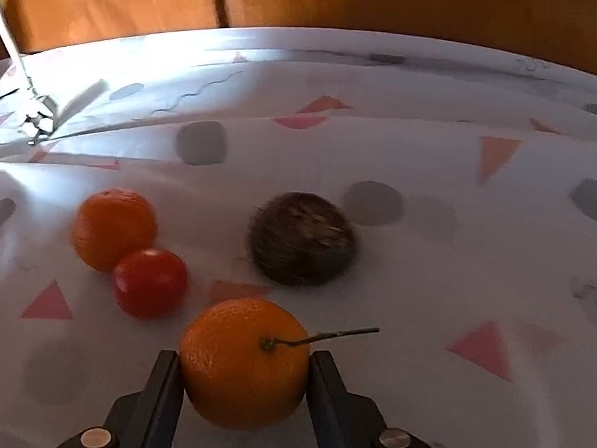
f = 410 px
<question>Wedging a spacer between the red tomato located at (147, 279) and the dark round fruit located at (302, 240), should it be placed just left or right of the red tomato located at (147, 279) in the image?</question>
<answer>right</answer>
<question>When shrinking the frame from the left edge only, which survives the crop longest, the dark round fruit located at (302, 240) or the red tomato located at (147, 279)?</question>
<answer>the dark round fruit</answer>
